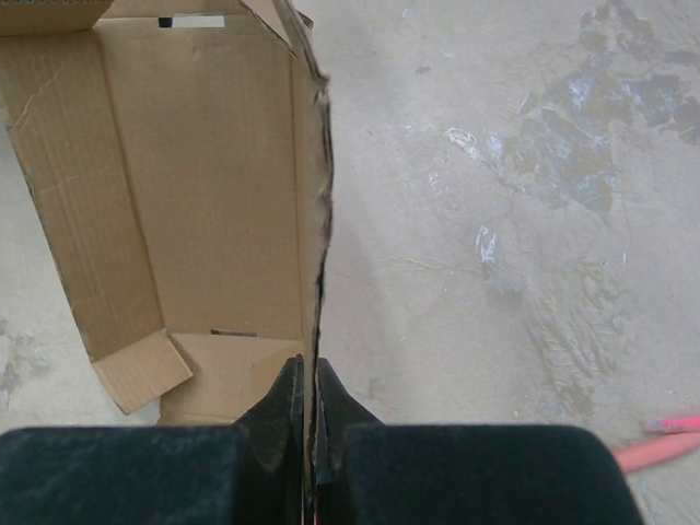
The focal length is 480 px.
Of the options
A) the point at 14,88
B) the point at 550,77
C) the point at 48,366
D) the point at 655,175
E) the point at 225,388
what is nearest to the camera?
the point at 14,88

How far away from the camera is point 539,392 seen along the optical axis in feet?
0.943

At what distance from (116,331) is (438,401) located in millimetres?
190

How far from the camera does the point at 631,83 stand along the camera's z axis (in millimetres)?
342

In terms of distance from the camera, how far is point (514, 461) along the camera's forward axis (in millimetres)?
34

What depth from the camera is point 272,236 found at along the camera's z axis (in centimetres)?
23.7

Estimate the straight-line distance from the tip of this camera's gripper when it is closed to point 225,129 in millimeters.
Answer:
122

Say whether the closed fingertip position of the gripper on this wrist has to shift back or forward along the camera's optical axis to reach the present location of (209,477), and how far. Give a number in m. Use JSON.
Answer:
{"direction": "back", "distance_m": 0.115}

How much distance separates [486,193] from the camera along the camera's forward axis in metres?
0.323

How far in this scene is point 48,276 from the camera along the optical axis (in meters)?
0.317

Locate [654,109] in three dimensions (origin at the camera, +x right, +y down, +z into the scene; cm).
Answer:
(20.6, -10.3, 33.6)

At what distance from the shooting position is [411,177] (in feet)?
1.077

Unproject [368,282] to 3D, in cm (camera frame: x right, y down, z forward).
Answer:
(1.1, 1.3, 30.9)

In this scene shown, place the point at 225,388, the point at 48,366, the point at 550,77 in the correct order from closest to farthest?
the point at 225,388
the point at 48,366
the point at 550,77

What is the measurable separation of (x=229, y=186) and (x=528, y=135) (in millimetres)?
215

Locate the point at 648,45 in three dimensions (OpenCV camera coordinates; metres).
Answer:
(0.210, -0.153, 0.350)

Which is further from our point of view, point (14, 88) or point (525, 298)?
point (525, 298)

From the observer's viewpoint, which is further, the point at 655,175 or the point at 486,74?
the point at 486,74

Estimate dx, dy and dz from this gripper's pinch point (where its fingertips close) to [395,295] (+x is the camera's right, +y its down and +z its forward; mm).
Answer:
(41, -7, 159)

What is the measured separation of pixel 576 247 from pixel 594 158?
6.5 centimetres

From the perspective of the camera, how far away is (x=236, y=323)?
266mm

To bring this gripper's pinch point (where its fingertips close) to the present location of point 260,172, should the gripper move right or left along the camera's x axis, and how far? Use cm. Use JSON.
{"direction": "left", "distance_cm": 3.0}

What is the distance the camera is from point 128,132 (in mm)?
220

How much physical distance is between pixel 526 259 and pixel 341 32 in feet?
0.712

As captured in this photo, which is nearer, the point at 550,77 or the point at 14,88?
the point at 14,88

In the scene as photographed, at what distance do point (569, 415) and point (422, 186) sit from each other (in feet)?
0.545

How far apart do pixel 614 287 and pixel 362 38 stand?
9.70 inches
